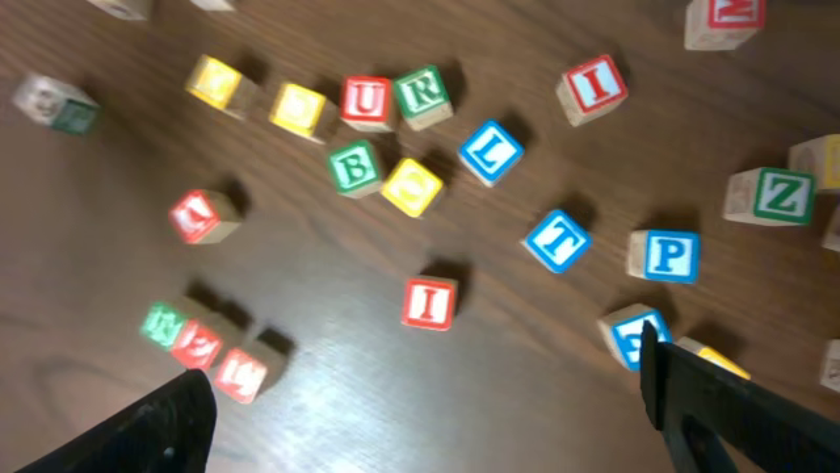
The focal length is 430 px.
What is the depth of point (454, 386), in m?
0.31
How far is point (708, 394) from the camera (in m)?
0.07
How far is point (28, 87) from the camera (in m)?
0.33
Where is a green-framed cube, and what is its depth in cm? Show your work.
Pixel: (355, 166)
Endpoints: (346, 147), (365, 194)
Size in pixels = sqrt((365 - 346)**2 + (194 - 147)**2) = 51 px
Real size ~ 3.5 cm
Depth = focal length * real size / size in pixels = 430 * 3.5 / 51 = 29.5 cm
